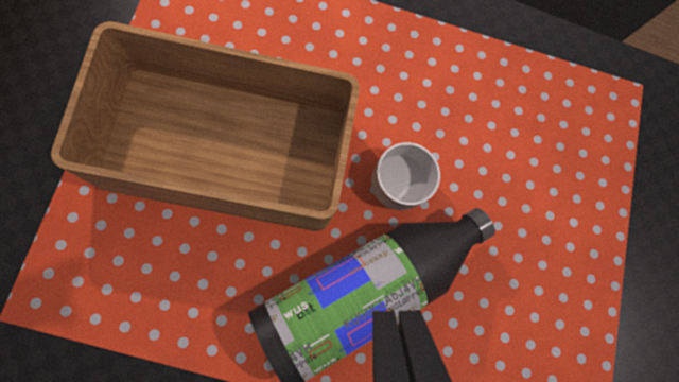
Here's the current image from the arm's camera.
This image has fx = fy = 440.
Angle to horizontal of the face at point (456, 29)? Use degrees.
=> 1
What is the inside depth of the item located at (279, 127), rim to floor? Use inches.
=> 2.7
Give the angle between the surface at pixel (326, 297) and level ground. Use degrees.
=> 25
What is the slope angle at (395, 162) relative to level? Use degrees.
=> 1
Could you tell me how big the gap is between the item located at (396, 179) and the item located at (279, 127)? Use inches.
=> 1.2
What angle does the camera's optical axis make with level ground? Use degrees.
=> 76
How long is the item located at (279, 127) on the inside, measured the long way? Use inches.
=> 8.2
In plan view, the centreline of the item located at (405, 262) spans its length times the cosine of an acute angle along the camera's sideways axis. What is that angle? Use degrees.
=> 30
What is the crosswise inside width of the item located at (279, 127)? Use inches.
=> 4.5
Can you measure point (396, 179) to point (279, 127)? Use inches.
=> 4.9
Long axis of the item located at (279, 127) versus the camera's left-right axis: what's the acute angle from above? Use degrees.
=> 10
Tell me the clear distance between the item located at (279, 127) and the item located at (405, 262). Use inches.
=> 1.3
